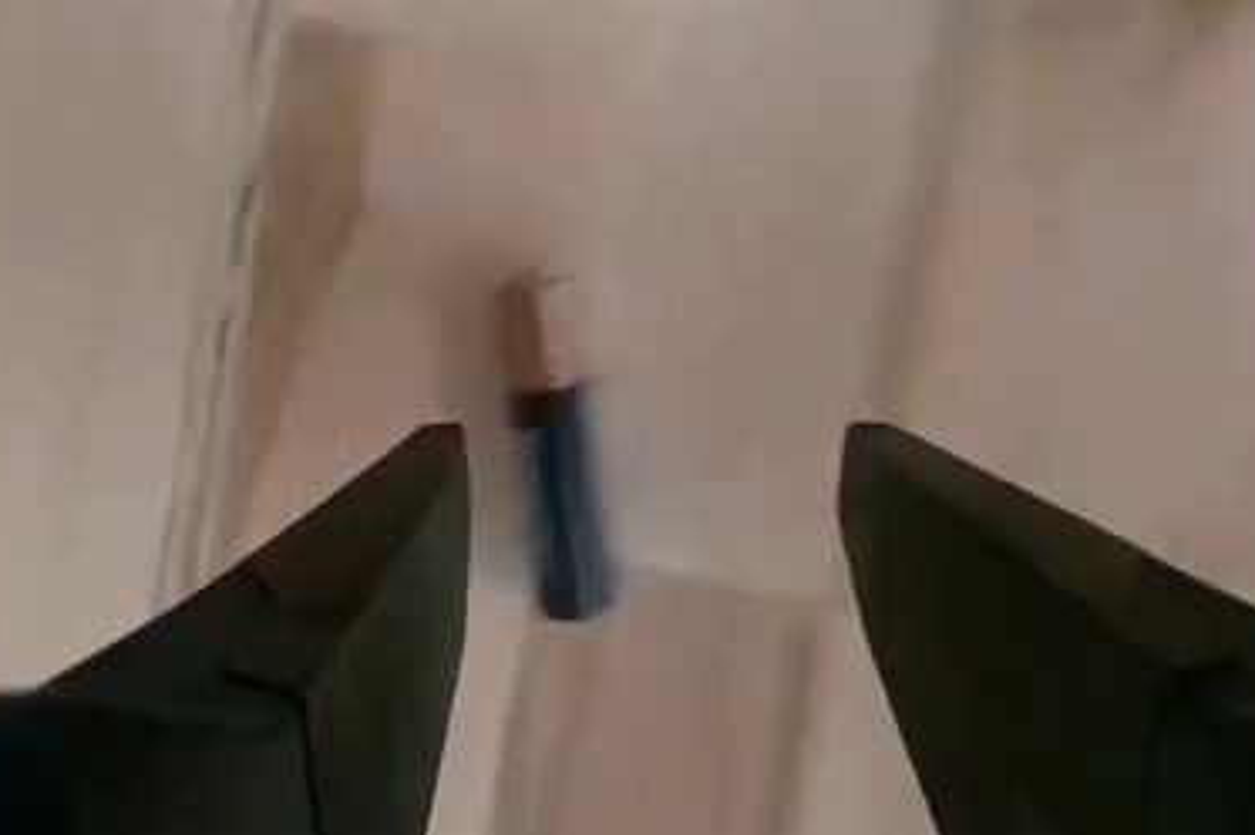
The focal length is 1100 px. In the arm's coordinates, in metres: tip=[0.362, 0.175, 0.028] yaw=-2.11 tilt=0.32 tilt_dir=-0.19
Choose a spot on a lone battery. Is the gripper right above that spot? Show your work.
Lone battery: at (550, 446)
Spot straight below the gripper: (680, 400)
Offset right in the picture ≈ -0.017 m
Offset up in the picture ≈ -0.006 m
Picture right, in the arm's axes = (cos(yaw), sin(yaw)) = (cos(-2.11), sin(-2.11)) = (-0.513, -0.858)
Picture up, in the arm's axes = (-sin(yaw), cos(yaw)) = (0.858, -0.513)
Move = offset right × picture right + offset up × picture up = -0.017 × (-0.513, -0.858) + (-0.006) × (0.858, -0.513) = (0.004, 0.018) m
New position = tip + move = (0.362, 0.175) + (0.004, 0.018) = (0.366, 0.193) m
Length of the move = √(0.004² + 0.018²) = 0.018 m
Lined up (within 0.02 m)? 0.018 < 0.02, so yes
